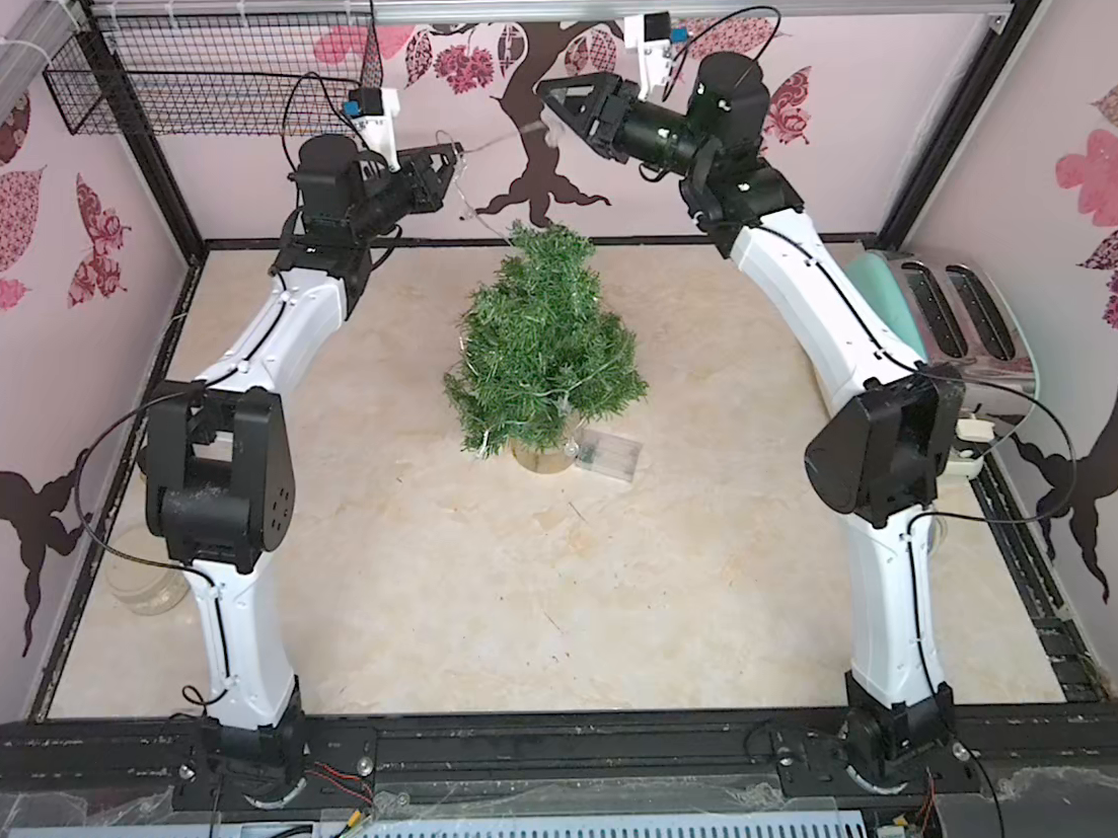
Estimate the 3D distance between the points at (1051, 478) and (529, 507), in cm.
66.7
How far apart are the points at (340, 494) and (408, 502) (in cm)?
9.0
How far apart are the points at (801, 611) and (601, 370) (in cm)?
38.7
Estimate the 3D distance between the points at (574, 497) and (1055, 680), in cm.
56.1
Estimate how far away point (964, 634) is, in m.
0.837
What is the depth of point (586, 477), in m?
0.969
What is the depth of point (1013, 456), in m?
0.997
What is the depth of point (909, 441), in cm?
59.5
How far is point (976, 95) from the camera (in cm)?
103.7
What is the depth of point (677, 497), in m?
0.955
